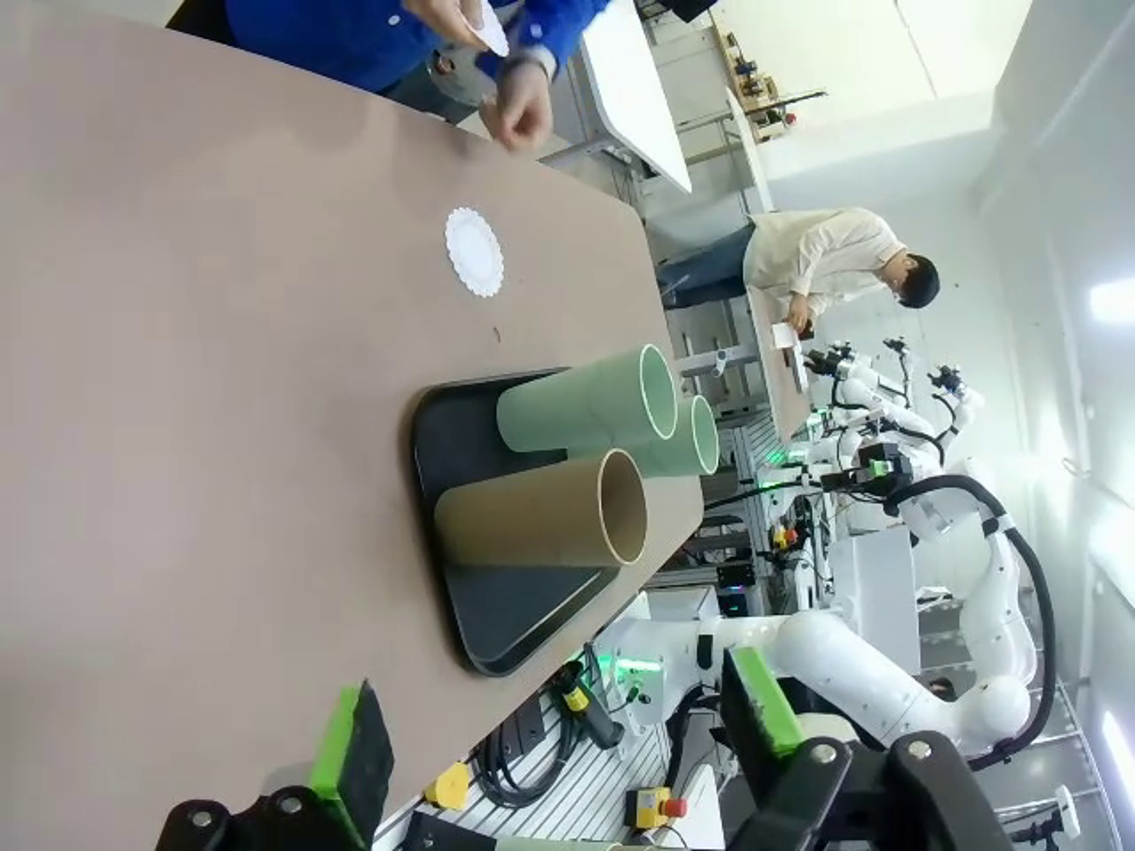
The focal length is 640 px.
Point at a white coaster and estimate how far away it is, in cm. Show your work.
Location: (474, 250)
Edge pixels: (456, 208), (493, 294)
Size in the image = √((493 - 456)² + (294 - 208)²) = 94 px
True size ≈ 9.8 cm
Depth = focal length · true size / size in the image = 640 · 9.8 / 94 = 66.7 cm
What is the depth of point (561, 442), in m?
0.60
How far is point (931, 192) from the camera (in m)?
4.21
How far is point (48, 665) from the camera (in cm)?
23.2
